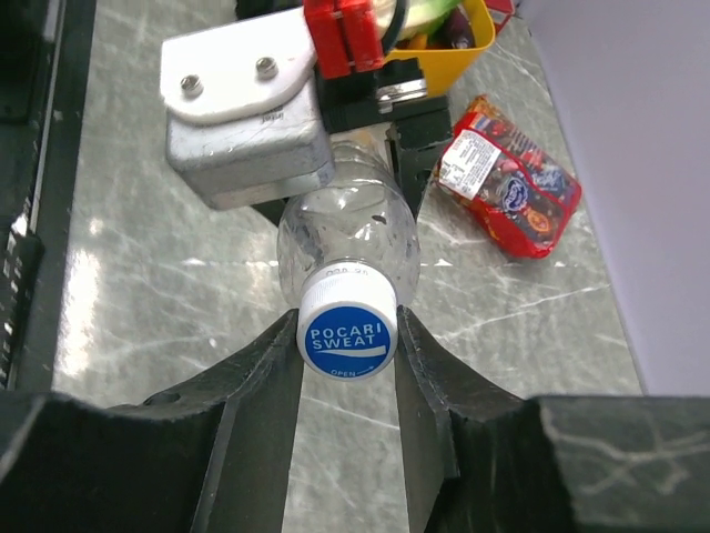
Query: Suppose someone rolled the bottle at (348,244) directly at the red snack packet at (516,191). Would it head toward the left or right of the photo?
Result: right
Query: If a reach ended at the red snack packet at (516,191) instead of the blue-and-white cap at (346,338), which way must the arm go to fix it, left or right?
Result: left
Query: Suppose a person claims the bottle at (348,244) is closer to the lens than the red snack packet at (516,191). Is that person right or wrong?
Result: right
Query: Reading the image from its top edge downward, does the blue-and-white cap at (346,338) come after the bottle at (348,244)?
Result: yes
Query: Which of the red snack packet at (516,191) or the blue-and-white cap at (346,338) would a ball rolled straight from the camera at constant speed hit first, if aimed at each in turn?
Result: the blue-and-white cap
